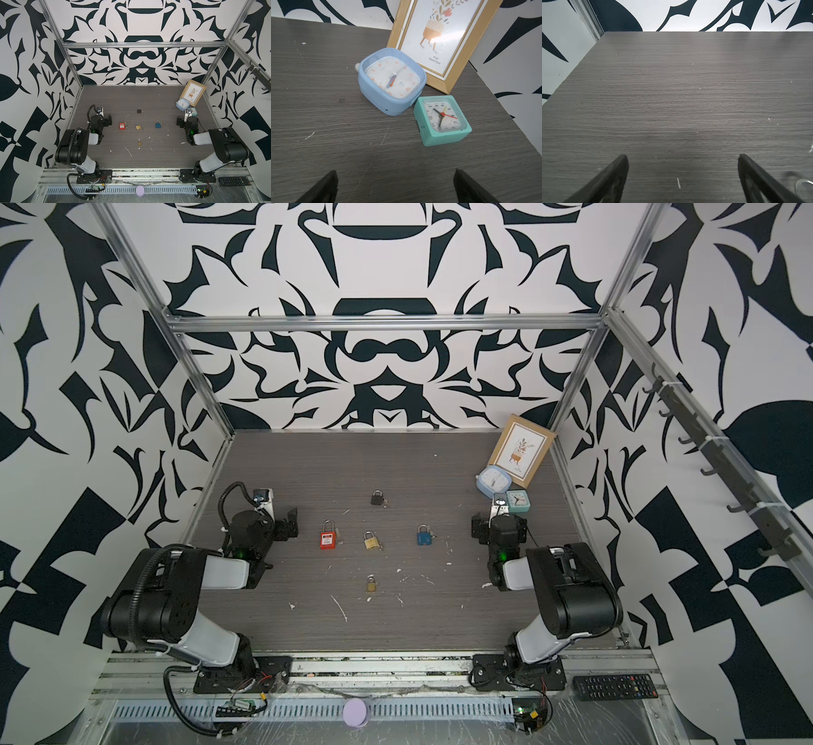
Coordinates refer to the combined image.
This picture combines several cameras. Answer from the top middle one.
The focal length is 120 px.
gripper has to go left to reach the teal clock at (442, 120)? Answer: no
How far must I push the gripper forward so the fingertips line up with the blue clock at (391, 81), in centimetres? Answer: 11.1
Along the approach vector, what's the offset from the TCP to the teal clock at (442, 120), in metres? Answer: 0.074
